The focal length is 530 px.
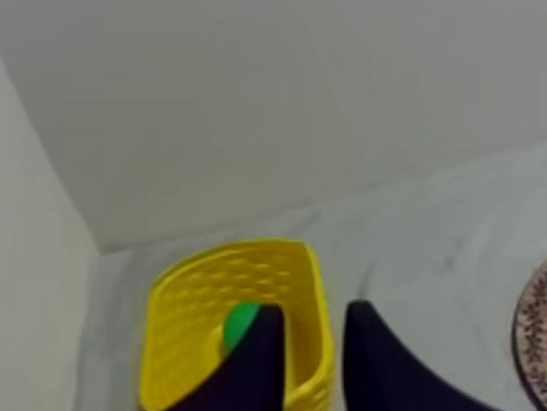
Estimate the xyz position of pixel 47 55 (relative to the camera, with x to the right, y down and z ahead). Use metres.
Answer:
(-0.316, -0.208, 0.665)

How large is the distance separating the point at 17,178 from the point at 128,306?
0.807ft

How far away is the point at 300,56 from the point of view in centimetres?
70.2

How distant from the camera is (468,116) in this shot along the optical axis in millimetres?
764

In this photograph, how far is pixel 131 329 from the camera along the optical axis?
0.704 meters

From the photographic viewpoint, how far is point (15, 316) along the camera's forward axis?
0.564 m

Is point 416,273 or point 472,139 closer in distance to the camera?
point 416,273

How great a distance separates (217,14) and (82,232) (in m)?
0.405

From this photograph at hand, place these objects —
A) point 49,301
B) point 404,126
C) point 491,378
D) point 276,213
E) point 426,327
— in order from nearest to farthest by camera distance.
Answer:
point 491,378, point 426,327, point 49,301, point 404,126, point 276,213

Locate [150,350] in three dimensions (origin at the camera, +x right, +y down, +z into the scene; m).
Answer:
(-0.131, 0.152, 0.535)

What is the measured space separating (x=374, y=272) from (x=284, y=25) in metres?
0.349

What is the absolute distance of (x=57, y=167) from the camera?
2.507 ft

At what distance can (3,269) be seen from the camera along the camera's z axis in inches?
22.20

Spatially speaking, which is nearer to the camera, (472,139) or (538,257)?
(538,257)

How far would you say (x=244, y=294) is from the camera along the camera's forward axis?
25.93 inches

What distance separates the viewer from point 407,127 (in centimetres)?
76.9

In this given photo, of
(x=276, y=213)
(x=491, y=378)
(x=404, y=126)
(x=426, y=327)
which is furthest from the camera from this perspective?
(x=276, y=213)

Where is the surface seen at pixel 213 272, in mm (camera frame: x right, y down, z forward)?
(-73, 81, 633)

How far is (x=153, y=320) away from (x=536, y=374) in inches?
16.56

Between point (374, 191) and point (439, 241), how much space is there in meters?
0.155

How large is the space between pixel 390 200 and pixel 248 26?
13.19 inches

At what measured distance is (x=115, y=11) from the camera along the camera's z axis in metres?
0.643
